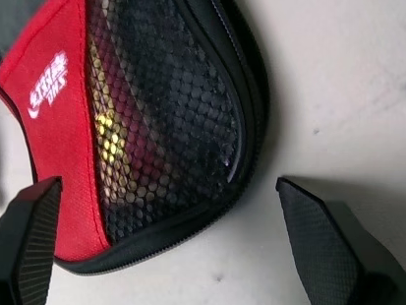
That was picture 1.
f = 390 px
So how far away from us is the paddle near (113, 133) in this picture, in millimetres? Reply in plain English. The paddle near (113, 133) has a depth from the camera of 169 mm.
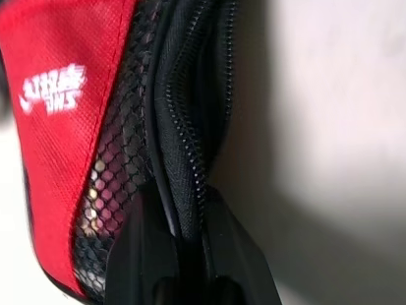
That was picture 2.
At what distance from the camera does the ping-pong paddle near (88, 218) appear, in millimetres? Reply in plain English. The ping-pong paddle near (88, 218) lies at roughly 134 mm from the camera.
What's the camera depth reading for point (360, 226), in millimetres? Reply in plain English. Point (360, 226) has a depth from the camera of 121 mm.
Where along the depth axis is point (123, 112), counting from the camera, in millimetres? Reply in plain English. From where the picture was taken, point (123, 112) is about 127 mm away.
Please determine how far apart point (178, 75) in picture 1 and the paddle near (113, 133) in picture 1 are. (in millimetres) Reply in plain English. In the real scene, point (178, 75) in picture 1 and the paddle near (113, 133) in picture 1 are separated by 41 mm, point to point.
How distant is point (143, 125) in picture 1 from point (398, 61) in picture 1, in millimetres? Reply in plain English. The actual distance between point (398, 61) in picture 1 and point (143, 125) in picture 1 is close to 93 mm.
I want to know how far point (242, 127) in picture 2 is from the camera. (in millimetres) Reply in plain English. From the lens, point (242, 127) in picture 2 is about 141 mm away.
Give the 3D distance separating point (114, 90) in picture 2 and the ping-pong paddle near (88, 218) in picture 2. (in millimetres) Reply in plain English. A straight line from point (114, 90) in picture 2 to the ping-pong paddle near (88, 218) in picture 2 would be 46 mm long.
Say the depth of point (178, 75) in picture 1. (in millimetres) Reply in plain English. Point (178, 75) in picture 1 is at a depth of 150 mm.
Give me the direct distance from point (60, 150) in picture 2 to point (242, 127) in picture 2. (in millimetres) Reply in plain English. A string stretched from point (60, 150) in picture 2 to point (242, 127) in picture 2 would measure 67 mm.
